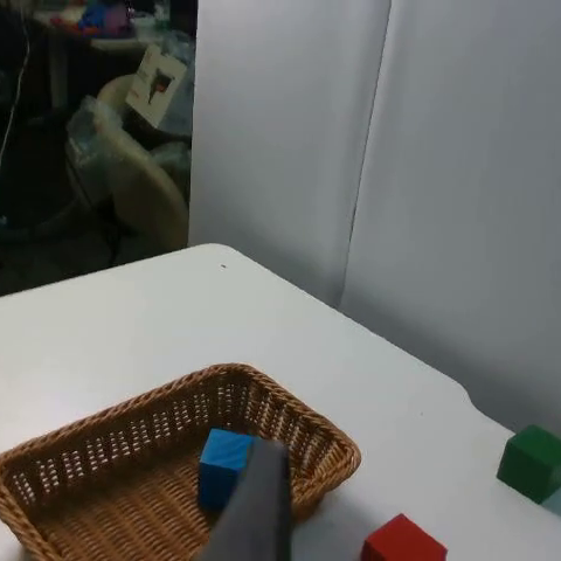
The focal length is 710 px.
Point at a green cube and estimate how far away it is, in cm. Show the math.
Position in the image: (535, 461)
Opposite edges: (519, 491), (551, 434)
Span in pixels = √((551 − 519)² + (491 − 434)²) = 65 px
Physical span ≈ 6.6 cm
Distance from the camera = focal length × physical span ÷ span in pixels = 710 × 6.6 ÷ 65 = 72.1 cm
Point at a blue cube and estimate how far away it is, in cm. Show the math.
Position in the image: (224, 456)
Opposite edges: (206, 509), (232, 432)
Span in pixels = √((232 − 206)² + (509 − 432)²) = 81 px
Physical span ≈ 7.2 cm
Distance from the camera = focal length × physical span ÷ span in pixels = 710 × 7.2 ÷ 81 = 63.1 cm
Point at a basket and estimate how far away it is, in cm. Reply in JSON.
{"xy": [99, 490], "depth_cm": 66.8}
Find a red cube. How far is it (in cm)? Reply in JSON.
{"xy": [399, 540], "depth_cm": 58.6}
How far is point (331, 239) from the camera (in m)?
1.07
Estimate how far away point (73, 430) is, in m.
0.65
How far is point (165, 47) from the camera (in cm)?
220.8
